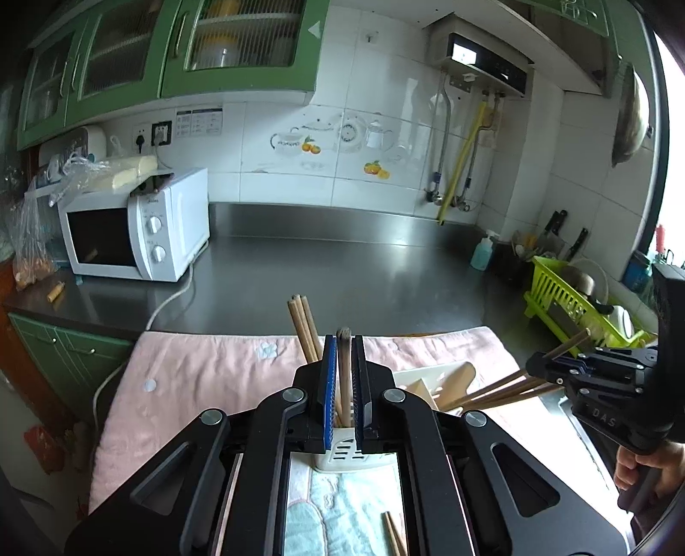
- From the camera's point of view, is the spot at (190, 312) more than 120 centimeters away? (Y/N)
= N
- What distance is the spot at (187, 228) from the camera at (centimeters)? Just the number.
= 62.2
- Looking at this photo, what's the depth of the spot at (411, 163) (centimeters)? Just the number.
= 90.1
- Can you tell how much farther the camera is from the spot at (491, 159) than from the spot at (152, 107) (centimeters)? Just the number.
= 40.1
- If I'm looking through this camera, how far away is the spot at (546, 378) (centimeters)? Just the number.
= 15.6
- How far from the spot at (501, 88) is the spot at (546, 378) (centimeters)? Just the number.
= 97.6
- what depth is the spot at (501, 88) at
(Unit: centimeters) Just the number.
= 63.6
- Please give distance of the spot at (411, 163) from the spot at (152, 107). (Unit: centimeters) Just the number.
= 92.2
